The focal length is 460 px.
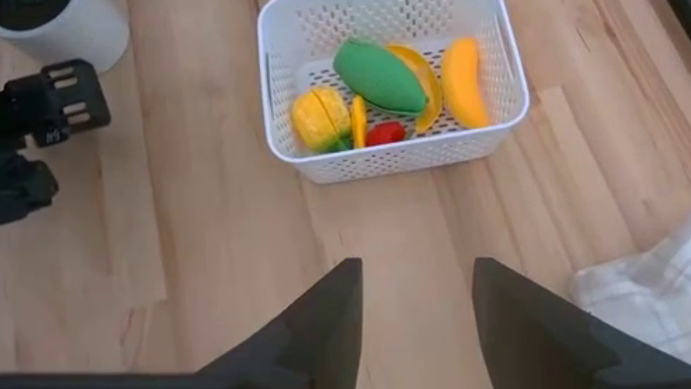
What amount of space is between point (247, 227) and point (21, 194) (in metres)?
0.168

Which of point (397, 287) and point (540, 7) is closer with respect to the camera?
point (397, 287)

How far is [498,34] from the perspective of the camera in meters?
0.358

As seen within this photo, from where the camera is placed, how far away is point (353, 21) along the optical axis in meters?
0.415

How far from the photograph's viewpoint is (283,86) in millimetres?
408

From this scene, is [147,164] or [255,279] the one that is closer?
[255,279]

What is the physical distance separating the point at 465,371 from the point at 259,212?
0.221 metres

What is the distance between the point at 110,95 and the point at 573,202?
1.498ft

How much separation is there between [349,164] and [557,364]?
30.2cm

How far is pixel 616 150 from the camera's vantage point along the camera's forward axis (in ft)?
1.267

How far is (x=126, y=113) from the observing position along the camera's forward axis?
47.1 centimetres

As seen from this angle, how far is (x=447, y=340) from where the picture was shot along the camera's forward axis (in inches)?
14.29

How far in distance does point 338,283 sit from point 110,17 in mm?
486

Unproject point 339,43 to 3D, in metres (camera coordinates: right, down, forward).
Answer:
(-0.004, -0.144, 0.437)

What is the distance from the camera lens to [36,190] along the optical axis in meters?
0.368

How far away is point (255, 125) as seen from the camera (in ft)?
1.460

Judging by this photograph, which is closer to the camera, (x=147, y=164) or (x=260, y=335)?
(x=260, y=335)

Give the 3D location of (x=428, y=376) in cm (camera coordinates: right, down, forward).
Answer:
(6.7, 14.5, 35.8)

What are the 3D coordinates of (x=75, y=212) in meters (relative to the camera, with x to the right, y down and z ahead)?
(-0.252, 0.017, 0.447)

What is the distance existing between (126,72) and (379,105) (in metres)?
0.271

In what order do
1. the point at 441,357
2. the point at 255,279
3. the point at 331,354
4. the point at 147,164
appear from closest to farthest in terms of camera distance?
the point at 331,354, the point at 441,357, the point at 255,279, the point at 147,164

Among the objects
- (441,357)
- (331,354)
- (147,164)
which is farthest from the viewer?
(147,164)

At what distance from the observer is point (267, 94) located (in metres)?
0.361
